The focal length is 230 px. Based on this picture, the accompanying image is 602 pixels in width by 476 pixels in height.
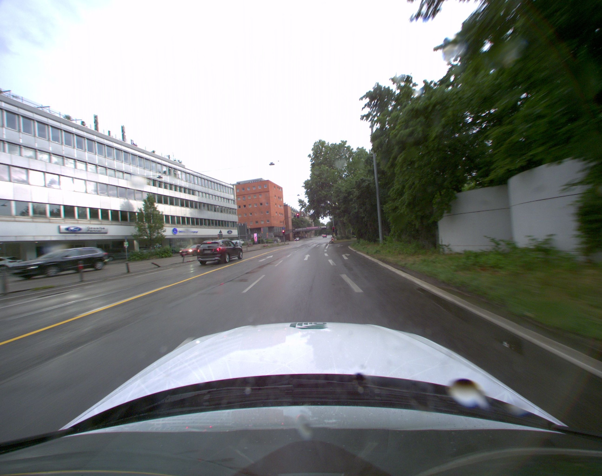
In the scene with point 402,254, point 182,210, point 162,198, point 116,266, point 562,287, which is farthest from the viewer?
point 182,210

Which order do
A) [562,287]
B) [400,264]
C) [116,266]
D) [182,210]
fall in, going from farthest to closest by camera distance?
[182,210]
[116,266]
[400,264]
[562,287]

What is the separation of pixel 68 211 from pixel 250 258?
3295cm

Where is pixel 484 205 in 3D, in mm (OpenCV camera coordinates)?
(7858, -1359, 9864)

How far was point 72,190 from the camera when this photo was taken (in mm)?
32179

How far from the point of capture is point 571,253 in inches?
243

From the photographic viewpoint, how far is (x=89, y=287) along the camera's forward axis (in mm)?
8315

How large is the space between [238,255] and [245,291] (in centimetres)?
1182

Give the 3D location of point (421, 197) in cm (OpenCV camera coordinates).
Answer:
(610, -204, 1183)

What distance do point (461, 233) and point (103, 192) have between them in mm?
43655

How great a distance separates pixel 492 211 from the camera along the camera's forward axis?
9.69 metres

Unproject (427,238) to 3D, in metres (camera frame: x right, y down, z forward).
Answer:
(9.14, 0.12, 16.85)

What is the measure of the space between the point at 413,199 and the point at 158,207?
134 feet

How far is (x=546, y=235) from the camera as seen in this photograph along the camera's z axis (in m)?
6.71

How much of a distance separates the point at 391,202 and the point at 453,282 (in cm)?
1460

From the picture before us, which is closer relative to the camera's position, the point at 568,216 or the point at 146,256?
the point at 568,216

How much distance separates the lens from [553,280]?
4625mm

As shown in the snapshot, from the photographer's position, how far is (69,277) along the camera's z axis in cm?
1250

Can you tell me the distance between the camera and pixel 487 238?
9852 millimetres

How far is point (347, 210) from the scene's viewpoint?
1199 inches

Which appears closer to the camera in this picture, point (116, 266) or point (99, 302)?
point (99, 302)

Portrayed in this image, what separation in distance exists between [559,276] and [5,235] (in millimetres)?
38641

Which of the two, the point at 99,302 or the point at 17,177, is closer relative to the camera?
the point at 99,302
